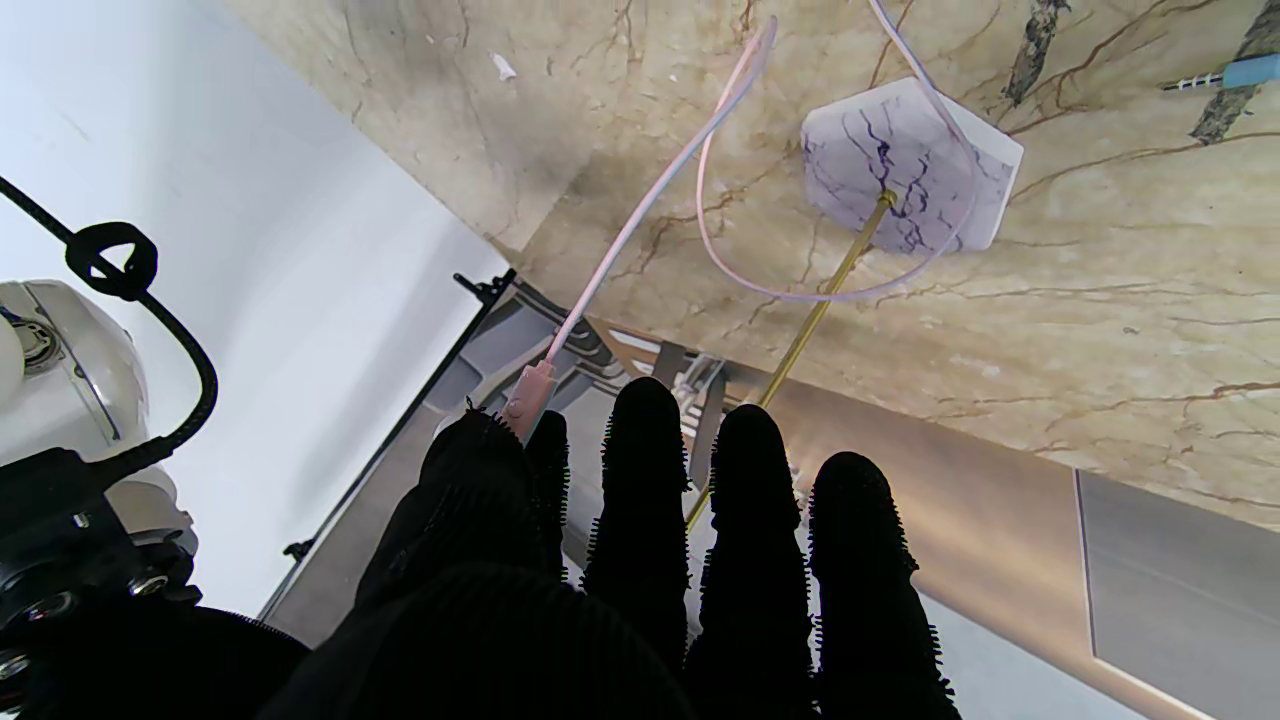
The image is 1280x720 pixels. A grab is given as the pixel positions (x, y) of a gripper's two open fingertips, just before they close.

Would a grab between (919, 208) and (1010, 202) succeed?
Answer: No

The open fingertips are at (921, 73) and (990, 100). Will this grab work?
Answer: No

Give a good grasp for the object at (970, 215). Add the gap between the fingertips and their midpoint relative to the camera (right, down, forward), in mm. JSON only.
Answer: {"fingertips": [[778, 315], [834, 346]], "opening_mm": 26, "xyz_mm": [77, -20, 232]}

